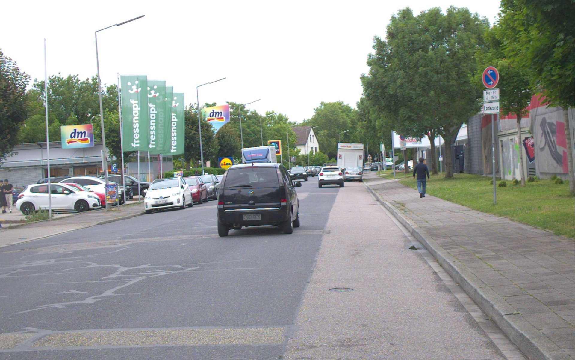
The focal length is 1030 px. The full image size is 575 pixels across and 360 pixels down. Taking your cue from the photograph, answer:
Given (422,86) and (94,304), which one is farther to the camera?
(422,86)

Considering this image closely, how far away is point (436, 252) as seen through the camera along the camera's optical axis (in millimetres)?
18071

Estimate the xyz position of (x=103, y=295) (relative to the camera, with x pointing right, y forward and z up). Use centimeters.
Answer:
(-222, 1251, -144)

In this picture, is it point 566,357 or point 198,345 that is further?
point 198,345

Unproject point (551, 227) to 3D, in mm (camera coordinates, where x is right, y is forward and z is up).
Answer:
(4991, 19241, -959)

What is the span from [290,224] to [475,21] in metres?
41.4

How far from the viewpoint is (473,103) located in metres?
65.8

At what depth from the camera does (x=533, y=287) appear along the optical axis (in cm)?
1134

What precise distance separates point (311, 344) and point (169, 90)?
49965 mm

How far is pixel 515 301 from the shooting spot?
34.1 feet

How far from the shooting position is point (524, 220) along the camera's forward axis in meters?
21.9

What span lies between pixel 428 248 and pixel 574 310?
9.49 m

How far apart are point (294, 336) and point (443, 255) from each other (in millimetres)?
8345

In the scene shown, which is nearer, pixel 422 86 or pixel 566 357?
pixel 566 357

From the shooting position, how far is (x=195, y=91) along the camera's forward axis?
214ft

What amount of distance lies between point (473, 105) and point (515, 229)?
136 feet

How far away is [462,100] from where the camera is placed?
2811 inches

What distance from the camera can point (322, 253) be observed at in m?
18.0

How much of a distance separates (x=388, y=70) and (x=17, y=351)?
52.9m

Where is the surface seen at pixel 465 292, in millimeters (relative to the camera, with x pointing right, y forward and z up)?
(2191, 12524, -1407)

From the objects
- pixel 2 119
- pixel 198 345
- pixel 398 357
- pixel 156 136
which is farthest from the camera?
pixel 156 136

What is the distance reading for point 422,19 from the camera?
204ft

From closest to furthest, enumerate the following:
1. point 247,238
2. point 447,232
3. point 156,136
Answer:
1. point 447,232
2. point 247,238
3. point 156,136
